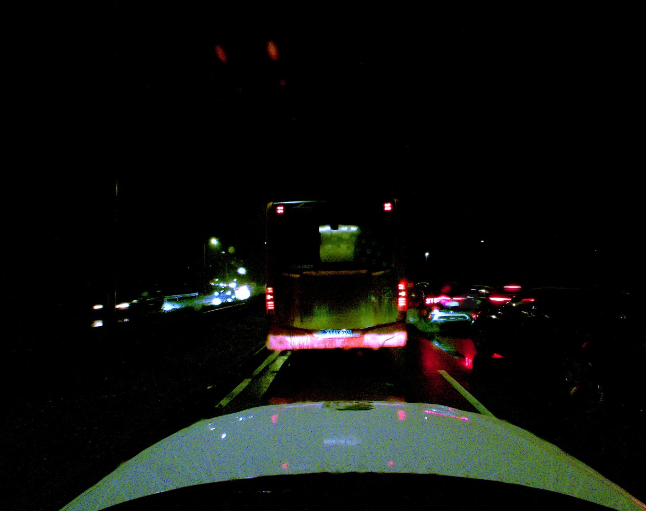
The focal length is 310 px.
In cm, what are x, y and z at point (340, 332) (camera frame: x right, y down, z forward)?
(32, 133, 536)

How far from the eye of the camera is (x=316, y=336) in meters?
5.43

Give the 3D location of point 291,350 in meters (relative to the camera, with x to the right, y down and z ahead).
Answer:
(-0.55, 1.65, 5.40)

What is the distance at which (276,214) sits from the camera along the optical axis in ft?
18.7

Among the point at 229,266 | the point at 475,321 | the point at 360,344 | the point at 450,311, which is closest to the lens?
the point at 360,344

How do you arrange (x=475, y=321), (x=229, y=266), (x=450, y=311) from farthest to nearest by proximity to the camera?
(x=229, y=266) > (x=450, y=311) > (x=475, y=321)

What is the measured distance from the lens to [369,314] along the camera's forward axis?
5365mm

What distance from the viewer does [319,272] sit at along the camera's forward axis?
5505mm

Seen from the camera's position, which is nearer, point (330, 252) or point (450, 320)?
point (330, 252)

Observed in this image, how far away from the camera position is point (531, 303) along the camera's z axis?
4.72m

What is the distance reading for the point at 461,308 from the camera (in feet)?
31.5

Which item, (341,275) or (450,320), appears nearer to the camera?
(341,275)

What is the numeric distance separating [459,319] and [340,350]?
5.97 meters

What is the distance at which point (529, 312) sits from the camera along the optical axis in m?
4.65

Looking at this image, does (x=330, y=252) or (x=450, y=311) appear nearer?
(x=330, y=252)

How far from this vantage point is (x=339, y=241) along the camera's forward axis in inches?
217

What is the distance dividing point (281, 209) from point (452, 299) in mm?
6676

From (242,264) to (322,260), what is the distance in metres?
59.4

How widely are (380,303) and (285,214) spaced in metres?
2.30

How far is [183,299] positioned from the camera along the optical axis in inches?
1375

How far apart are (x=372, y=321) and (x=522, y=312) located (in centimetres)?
249

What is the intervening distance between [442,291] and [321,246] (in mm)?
5897

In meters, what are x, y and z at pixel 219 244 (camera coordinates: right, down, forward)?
(-21.20, -2.07, 66.11)
